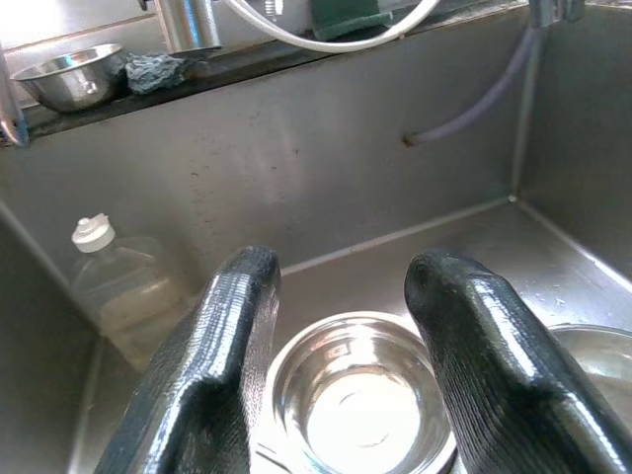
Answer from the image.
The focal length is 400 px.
distance camera to the tiny steel cup-shaped bowl at column 69, row 80	29.4 centimeters
the spot at column 466, row 271 z distance from camera	7.8 centimeters
3D distance between the spot at column 352, row 117 and the tiny steel cup-shaped bowl at column 69, row 80	22.7 centimeters
